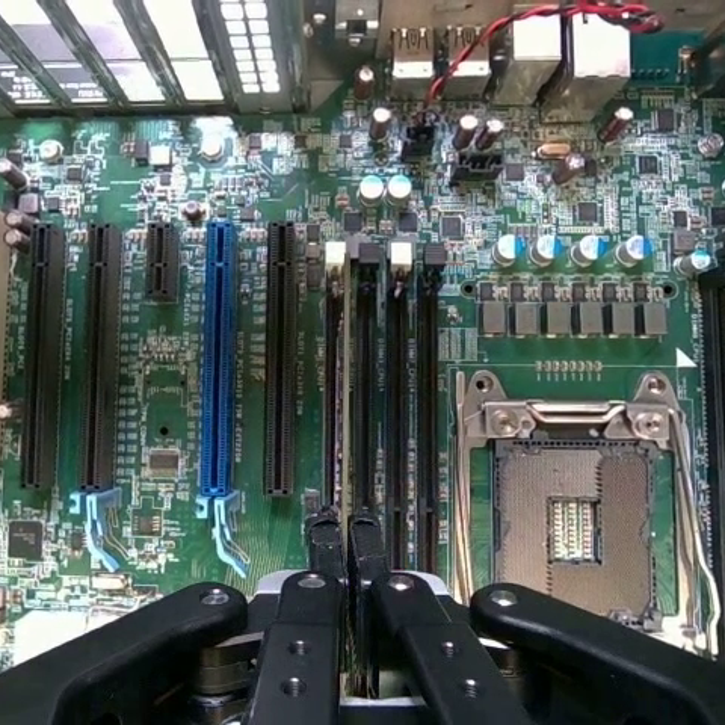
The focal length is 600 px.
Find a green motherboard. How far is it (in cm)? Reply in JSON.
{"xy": [160, 499], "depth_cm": 20.1}
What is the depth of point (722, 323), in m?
0.193
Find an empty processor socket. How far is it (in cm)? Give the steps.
Location: (568, 514)
Endpoints: (499, 528), (649, 526)
Size in pixels = √((649 − 499)² + (528 − 526)²) = 150 px
True size ≈ 4.8 cm
Depth = focal length × true size ÷ size in pixels = 600 × 4.8 ÷ 150 = 19.2 cm
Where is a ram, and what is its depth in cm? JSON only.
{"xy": [346, 379], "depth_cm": 19.7}
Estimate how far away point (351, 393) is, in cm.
19.9
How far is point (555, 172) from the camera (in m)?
0.202
